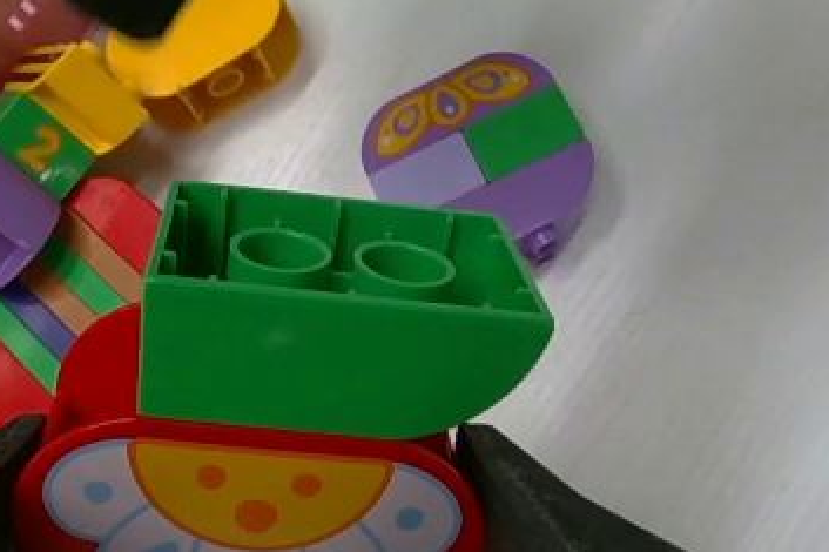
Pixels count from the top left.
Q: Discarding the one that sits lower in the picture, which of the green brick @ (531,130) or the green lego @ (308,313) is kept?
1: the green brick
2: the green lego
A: 1
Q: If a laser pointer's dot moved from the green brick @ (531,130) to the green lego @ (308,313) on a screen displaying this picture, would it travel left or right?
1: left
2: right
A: 1
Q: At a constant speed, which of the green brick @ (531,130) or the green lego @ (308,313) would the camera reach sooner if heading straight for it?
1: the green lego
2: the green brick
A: 1
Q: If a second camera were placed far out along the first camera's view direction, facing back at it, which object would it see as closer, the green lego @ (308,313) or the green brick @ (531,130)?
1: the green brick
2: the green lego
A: 1
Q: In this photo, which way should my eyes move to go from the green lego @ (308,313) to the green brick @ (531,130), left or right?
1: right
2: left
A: 1
